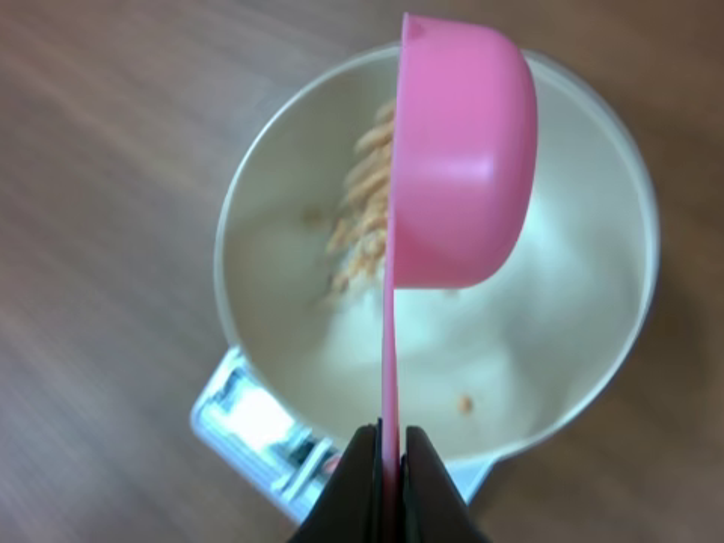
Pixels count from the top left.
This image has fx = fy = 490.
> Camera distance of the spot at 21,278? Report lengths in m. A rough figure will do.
The range from the camera to the spot at 21,278 is 0.36 m.
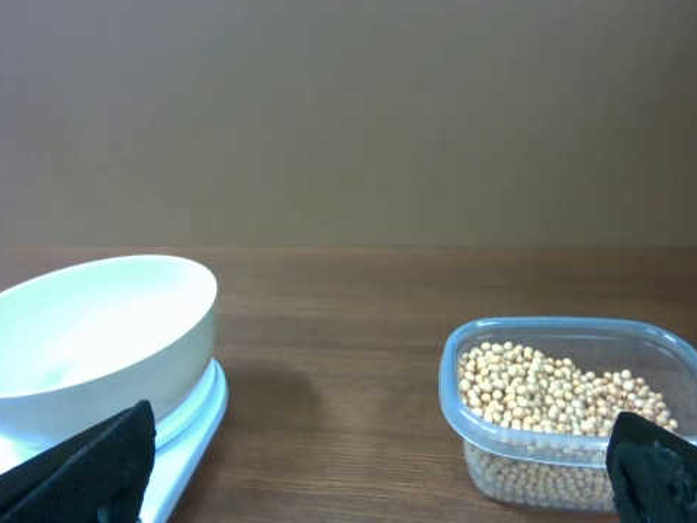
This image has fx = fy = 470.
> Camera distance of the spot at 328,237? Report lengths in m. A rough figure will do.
The range from the camera to the spot at 328,237 is 0.65 m.
